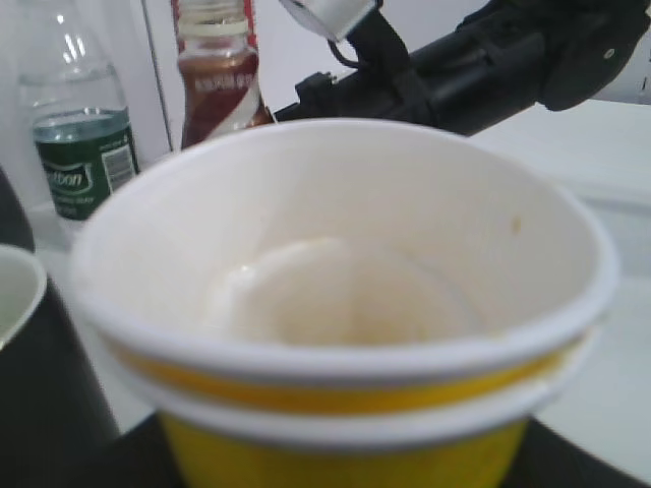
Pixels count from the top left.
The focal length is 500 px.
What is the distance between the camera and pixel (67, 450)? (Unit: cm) 14.0
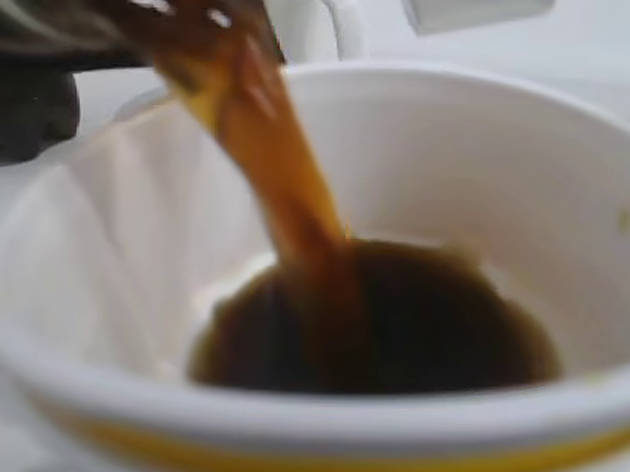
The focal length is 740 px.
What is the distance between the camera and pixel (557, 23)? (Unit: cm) 43.9
